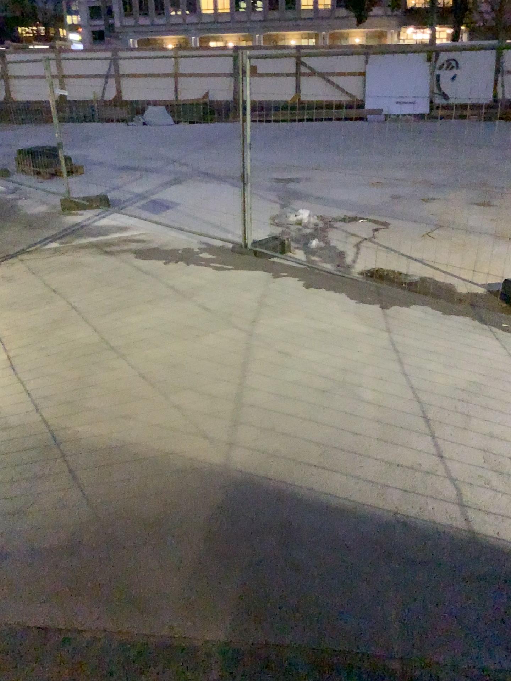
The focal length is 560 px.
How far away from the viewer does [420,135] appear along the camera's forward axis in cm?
411

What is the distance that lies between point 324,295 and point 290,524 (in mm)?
2736

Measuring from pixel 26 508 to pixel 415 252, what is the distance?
133 inches

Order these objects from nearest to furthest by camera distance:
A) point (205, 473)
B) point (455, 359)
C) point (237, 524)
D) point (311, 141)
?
point (237, 524) → point (205, 473) → point (455, 359) → point (311, 141)

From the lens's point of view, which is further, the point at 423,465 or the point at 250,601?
the point at 423,465

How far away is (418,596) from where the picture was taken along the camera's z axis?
5.65 feet

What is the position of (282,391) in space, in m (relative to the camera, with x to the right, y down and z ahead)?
(0.15, 0.31, 3.03)

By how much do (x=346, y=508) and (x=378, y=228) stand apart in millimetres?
3016

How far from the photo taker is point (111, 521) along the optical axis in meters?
2.07

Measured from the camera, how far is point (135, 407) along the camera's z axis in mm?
2910

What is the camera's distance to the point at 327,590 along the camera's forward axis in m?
1.75

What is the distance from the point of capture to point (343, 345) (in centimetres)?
358

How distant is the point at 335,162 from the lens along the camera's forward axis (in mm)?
4703

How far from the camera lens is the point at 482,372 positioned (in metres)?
3.13

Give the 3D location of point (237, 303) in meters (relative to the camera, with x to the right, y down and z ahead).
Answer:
(-0.14, -0.23, 4.39)

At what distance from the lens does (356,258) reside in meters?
4.86

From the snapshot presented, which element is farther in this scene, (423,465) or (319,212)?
(319,212)

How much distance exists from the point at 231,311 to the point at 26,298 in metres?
1.80

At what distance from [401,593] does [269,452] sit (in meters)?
0.90

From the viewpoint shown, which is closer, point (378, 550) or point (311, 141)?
point (378, 550)

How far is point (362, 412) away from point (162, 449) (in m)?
0.99

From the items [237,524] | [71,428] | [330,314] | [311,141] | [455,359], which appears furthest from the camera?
[311,141]

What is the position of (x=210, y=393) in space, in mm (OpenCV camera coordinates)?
(-237, 326, 3031)
